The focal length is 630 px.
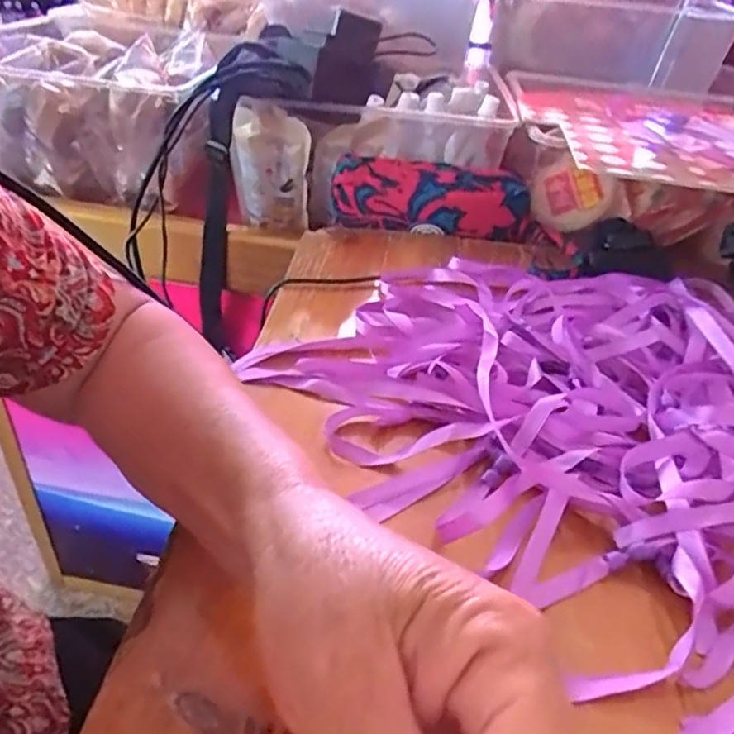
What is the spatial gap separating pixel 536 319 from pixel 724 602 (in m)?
0.23

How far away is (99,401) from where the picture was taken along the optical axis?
0.30 metres

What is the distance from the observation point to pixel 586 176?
1.909ft

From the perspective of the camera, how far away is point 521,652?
13.8 centimetres

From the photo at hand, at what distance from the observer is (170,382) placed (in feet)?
0.94

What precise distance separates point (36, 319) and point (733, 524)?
1.068 ft

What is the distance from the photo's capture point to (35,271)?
267 mm

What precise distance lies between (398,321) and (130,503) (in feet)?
2.17

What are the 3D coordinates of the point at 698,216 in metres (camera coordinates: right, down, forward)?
(0.311, -0.141, 0.591)

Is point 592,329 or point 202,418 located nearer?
point 202,418

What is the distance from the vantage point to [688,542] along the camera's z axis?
28.7 centimetres

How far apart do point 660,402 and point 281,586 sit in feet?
1.01

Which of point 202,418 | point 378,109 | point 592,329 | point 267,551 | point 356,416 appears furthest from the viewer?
point 378,109

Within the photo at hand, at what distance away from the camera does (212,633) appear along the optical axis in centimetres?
25.9

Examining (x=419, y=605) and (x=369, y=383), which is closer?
(x=419, y=605)

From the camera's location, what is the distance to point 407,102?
0.60m

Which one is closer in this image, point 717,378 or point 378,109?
point 717,378

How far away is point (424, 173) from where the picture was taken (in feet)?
1.86

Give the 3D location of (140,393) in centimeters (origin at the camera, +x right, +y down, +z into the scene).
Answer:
(-10.5, 1.2, 29.3)

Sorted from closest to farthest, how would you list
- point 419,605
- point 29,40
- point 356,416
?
point 419,605 < point 356,416 < point 29,40

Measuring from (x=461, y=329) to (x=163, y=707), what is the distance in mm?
275

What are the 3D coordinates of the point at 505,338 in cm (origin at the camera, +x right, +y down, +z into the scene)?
(8.9, -1.8, 40.5)
